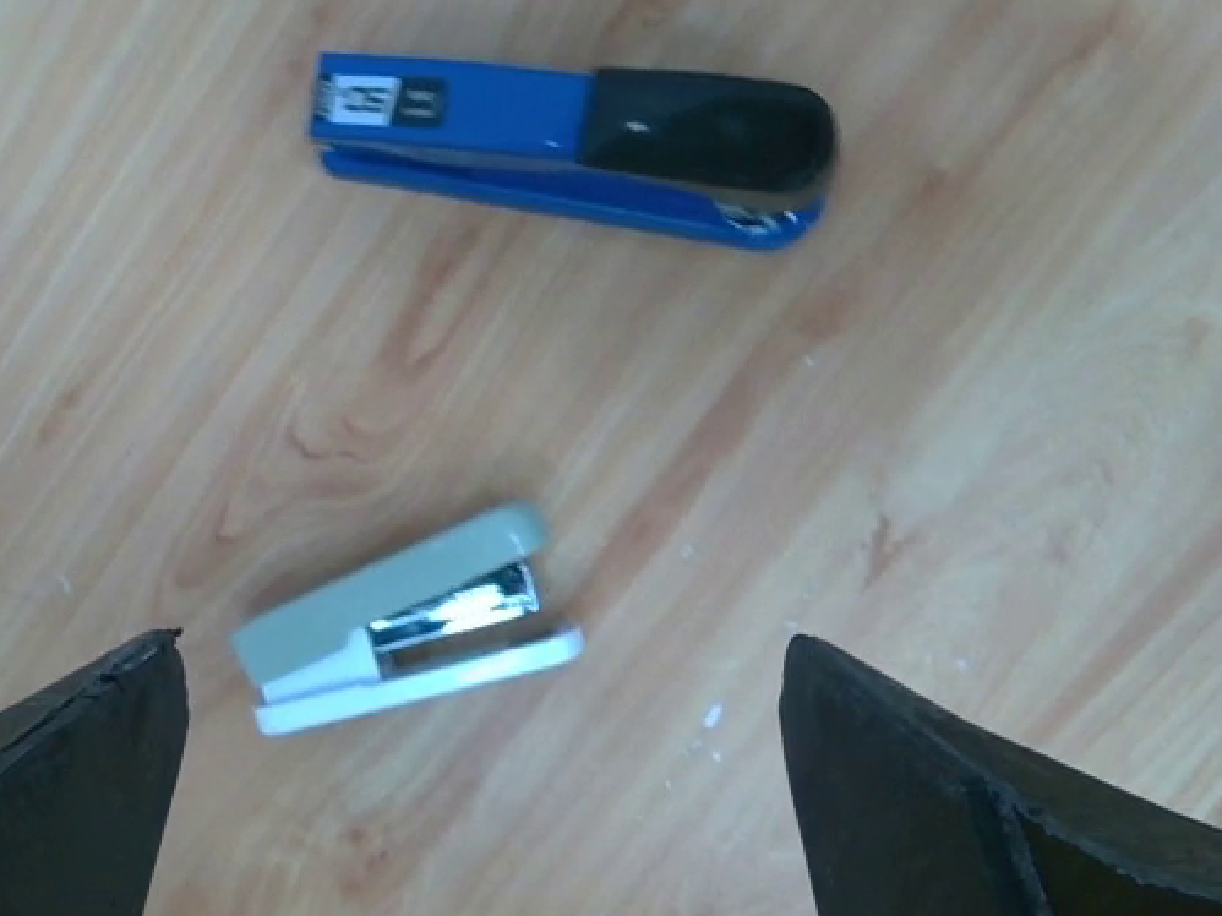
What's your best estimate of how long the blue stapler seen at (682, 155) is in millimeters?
142

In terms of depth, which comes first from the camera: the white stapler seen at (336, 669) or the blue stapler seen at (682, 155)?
blue stapler

